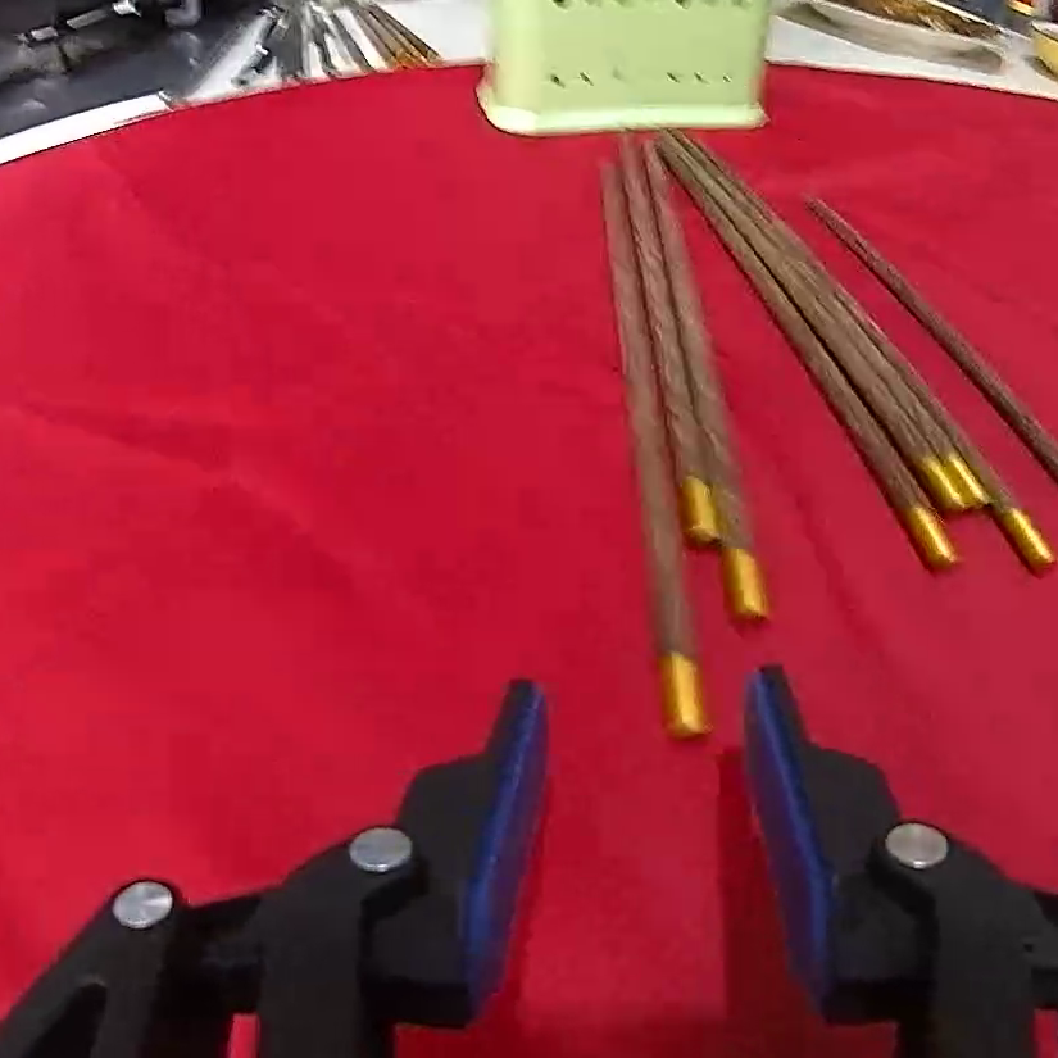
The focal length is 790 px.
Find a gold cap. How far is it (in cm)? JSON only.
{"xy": [680, 673], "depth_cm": 15.3}
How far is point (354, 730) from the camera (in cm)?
14.3
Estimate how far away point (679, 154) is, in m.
0.32
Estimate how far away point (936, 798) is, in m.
0.14
